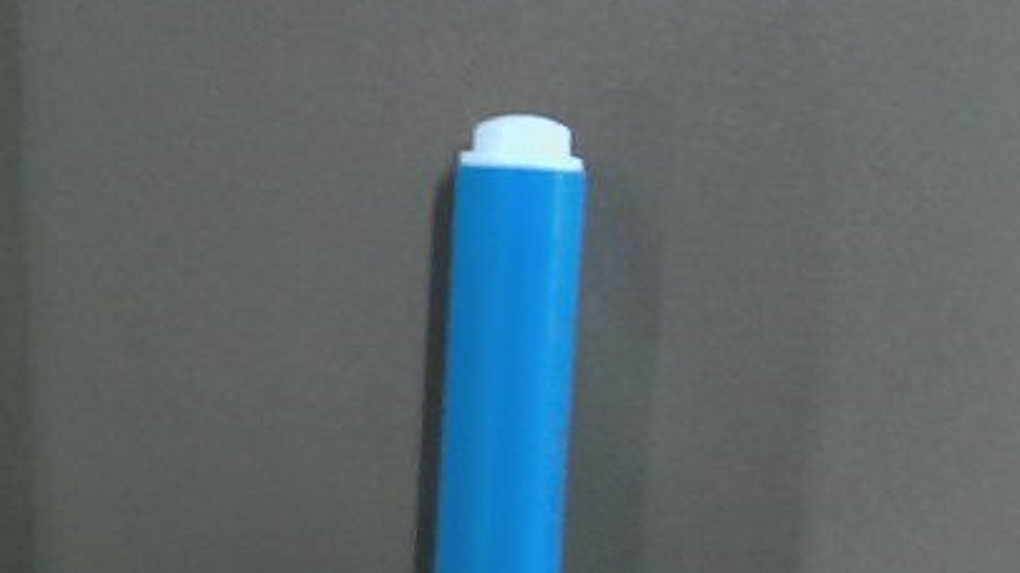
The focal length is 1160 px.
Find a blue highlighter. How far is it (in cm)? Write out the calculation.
Location: (518, 183)
Endpoints: (444, 462), (565, 469)
Size in pixels = √((565 − 444)² + (469 − 462)²) = 121 px
Real size ≈ 1.5 cm
Distance = focal length × real size ÷ size in pixels = 1160 × 1.5 ÷ 121 = 14.4 cm
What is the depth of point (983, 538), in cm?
15.1
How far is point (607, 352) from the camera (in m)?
0.152
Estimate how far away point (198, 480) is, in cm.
15.2
